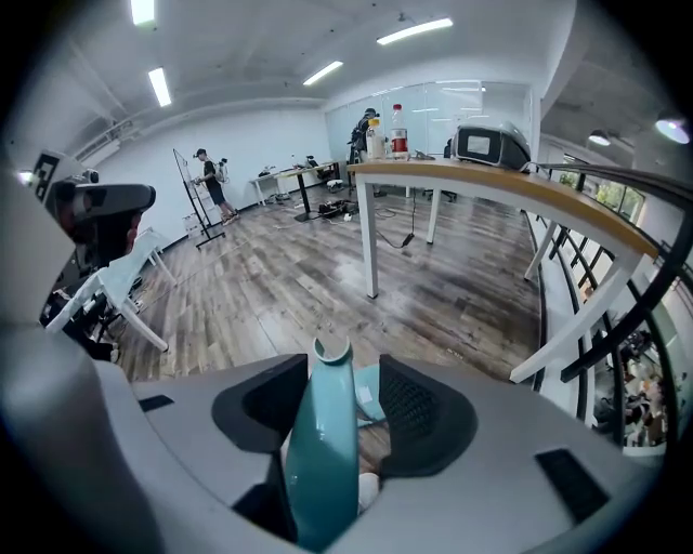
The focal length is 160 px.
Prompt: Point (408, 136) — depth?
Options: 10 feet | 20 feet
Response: 10 feet

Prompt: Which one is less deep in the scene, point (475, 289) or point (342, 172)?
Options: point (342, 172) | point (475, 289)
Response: point (475, 289)

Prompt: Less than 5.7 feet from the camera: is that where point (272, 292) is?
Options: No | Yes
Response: Yes

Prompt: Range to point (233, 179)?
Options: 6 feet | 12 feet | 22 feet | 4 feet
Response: 12 feet

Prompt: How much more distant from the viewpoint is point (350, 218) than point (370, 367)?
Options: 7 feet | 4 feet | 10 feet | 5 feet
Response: 5 feet

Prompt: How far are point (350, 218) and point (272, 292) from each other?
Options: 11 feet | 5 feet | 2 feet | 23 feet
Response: 5 feet

